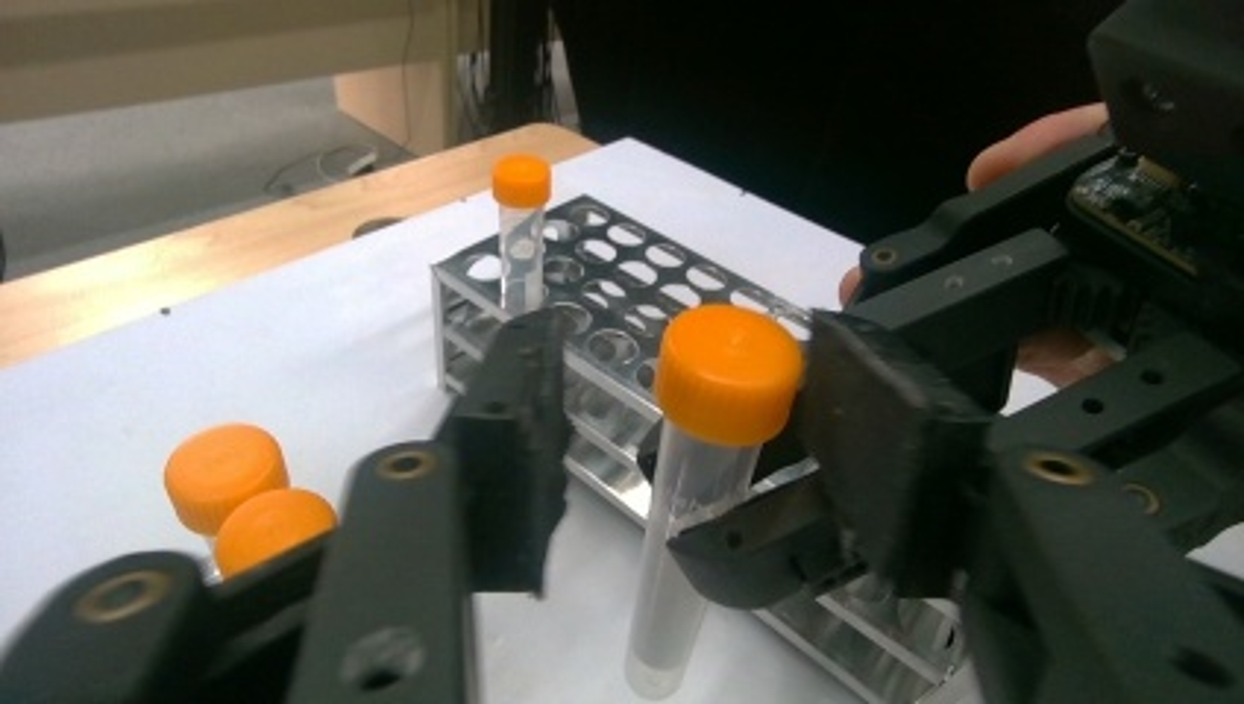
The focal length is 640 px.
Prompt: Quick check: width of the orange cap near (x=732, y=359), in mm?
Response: approx. 20 mm

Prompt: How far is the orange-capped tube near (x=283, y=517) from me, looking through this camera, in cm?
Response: approx. 11.9 cm

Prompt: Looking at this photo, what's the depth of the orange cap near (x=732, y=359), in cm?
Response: approx. 9.2 cm

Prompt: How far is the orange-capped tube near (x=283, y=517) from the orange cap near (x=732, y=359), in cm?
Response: approx. 8.9 cm

